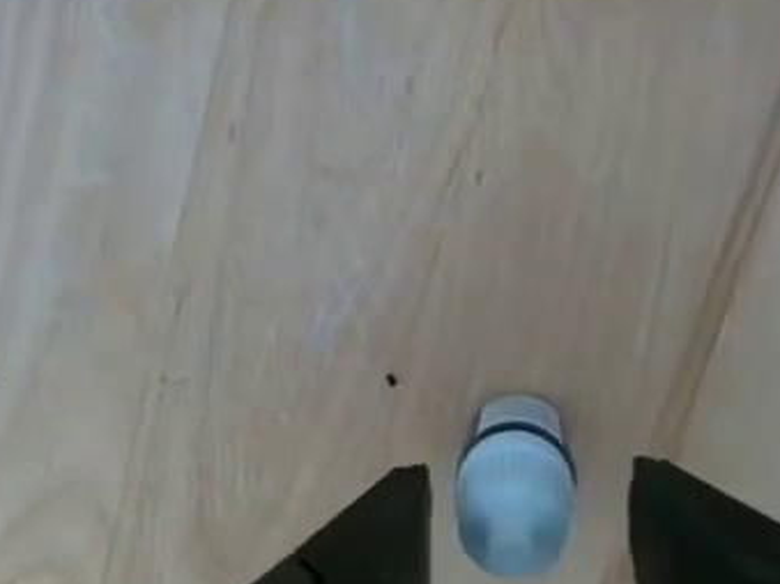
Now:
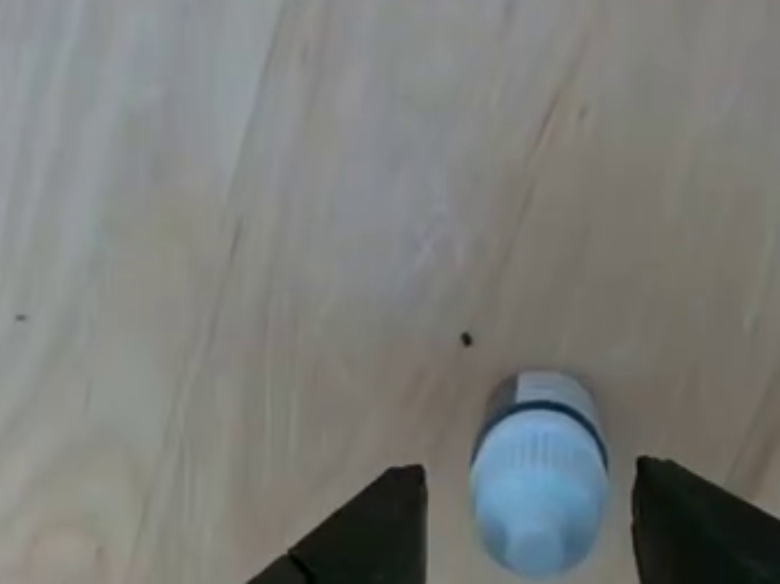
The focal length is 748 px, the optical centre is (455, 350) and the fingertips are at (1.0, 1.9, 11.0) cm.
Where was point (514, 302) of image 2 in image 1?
[431, 343]
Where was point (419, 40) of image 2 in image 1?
[332, 118]
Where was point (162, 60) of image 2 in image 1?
[106, 146]
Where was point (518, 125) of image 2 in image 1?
[424, 188]
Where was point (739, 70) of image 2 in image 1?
[614, 130]
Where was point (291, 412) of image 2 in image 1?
[237, 454]
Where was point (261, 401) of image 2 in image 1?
[210, 445]
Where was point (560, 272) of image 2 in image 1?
[470, 314]
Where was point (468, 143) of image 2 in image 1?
[380, 206]
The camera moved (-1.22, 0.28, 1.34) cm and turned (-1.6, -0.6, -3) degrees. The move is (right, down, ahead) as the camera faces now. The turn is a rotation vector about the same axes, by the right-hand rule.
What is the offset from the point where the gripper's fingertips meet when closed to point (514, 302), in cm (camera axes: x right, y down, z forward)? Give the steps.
Same point in image 1: (431, 343)
Lens distortion: small
Corrected for the turn = (431, 343) rotated by (1.6, 0.6, 3) degrees = (440, 321)
Parallax in x = 440 - 514 = -74 px
Pixels from centre = 440 - 455 = -15 px
Depth = (focal length * move right - pixels from centre * move ahead) / parallax = (748 * (-1.22) - (-15) * 1.34) / (-74) = (-912.56 - (-20.1)) / (-74) = -892.46 / (-74) = 12.1 cm
Right of the camera = (x - centre x) * depth / focal length = (514 - 455) * 12.1 / 748 = 1.0 cm
Down from the camera = (y - centre y) * depth / focal length = (302 - 350) * 12.1 / 748 = -0.8 cm
From the fingertips = (right, down, depth) - fingertips = (1.0, -0.8, 12.1) - (1.0, 1.9, 11.0) = (0.0, -2.7, 1.1) cm
Between the fingers? no
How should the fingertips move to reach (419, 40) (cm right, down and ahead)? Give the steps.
Same point in image 1: (332, 118)
Lens distortion: small
Corrected for the turn = (332, 118) rotated by (1.6, 0.6, 3) degrees = (352, 89)
Parallax in x = 352 - 419 = -67 px
Pixels from centre = 352 - 455 = -103 px
Depth = (focal length * move right - pixels from centre * move ahead) / parallax = (748 * (-1.22) - (-103) * 1.34) / (-67) = (-912.56 - (-138.02)) / (-67) = -774.54 / (-67) = 11.6 cm
Right of the camera = (x - centre x) * depth / focal length = (419 - 455) * 11.6 / 748 = -0.6 cm
Down from the camera = (y - centre y) * depth / focal length = (40 - 350) * 11.6 / 748 = -4.8 cm
From the fingertips = (right, down, depth) - fingertips = (-0.6, -4.8, 11.6) - (1.0, 1.9, 11.0) = (-1.6, -6.7, 0.6) cm
Between the fingers? no
